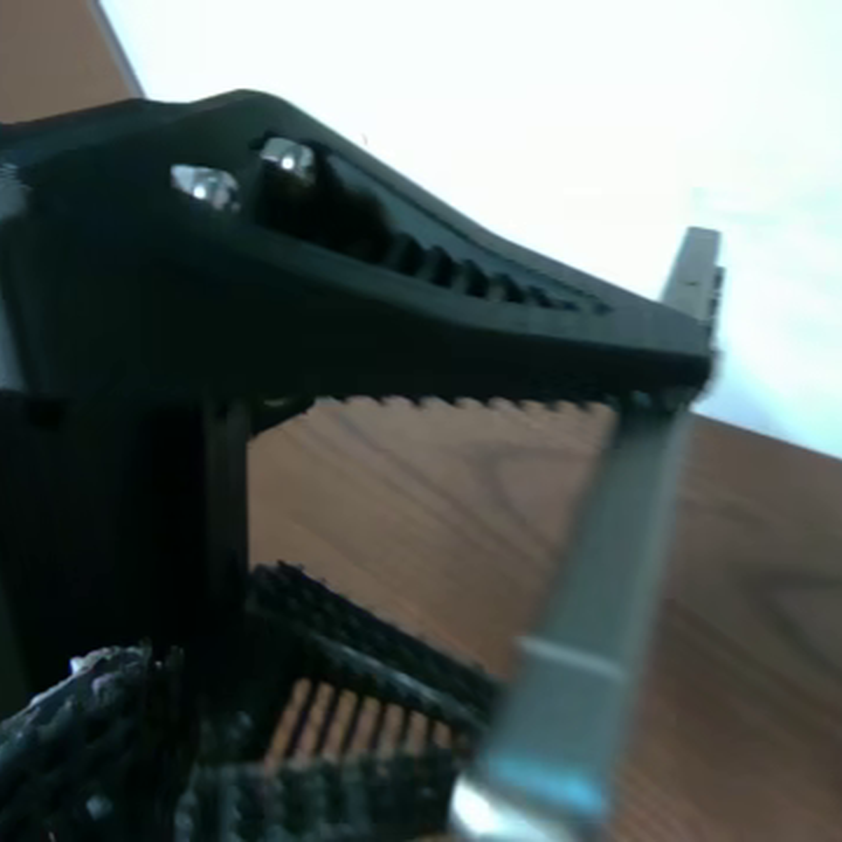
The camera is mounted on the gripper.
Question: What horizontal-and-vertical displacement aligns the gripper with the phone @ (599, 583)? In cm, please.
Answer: 1 centimetre to the right, then 3 centimetres up

